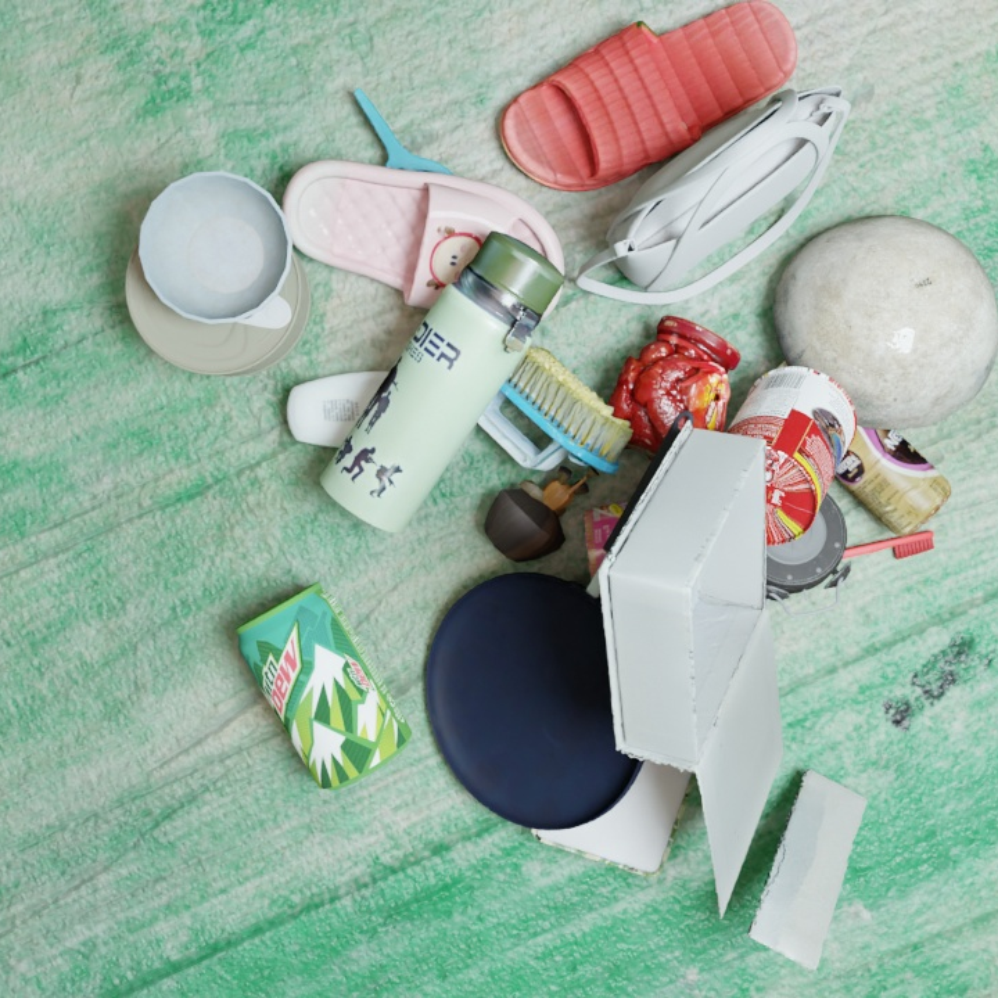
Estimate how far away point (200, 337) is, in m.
0.931
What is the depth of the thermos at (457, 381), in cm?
93.9
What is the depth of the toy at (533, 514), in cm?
99.6
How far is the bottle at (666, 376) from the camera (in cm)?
97.5
